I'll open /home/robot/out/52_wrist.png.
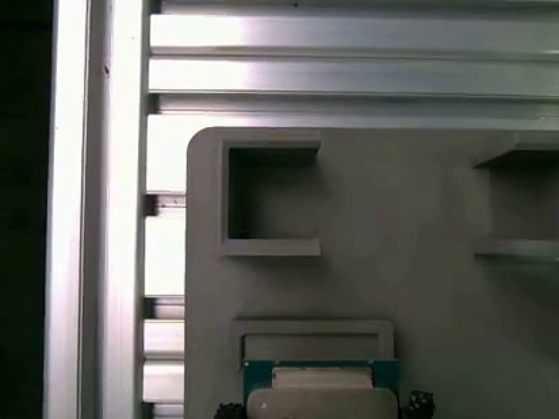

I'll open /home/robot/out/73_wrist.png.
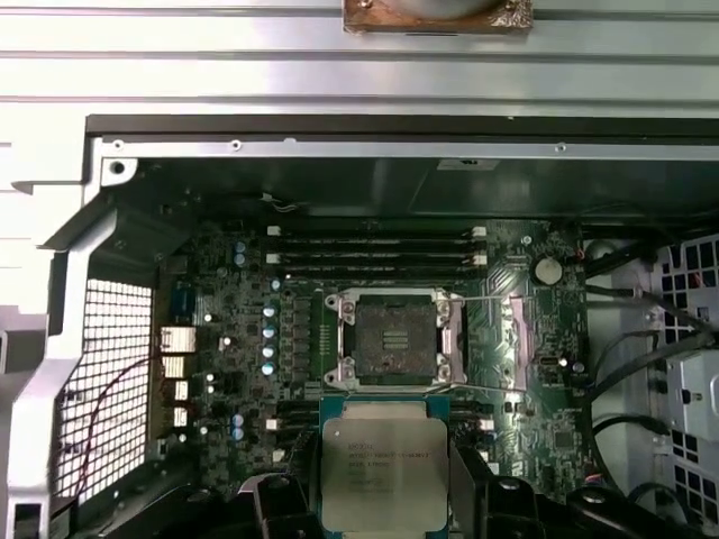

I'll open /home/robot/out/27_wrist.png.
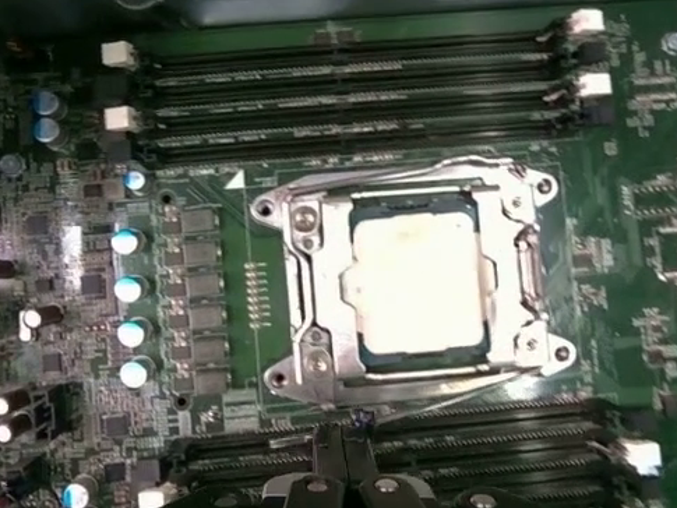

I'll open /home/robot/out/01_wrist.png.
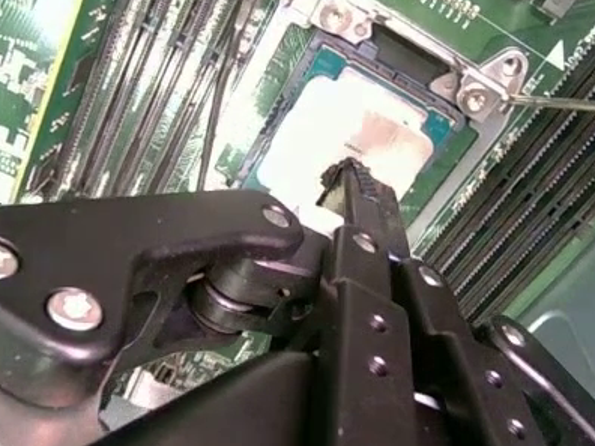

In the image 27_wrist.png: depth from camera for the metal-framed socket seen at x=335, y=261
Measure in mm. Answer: 179 mm
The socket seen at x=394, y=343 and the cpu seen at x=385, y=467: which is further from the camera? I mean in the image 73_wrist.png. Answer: the socket
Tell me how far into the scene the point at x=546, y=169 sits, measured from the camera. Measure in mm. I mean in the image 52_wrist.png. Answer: 195 mm
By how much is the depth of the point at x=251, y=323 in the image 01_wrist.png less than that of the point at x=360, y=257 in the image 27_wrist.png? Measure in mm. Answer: 65 mm
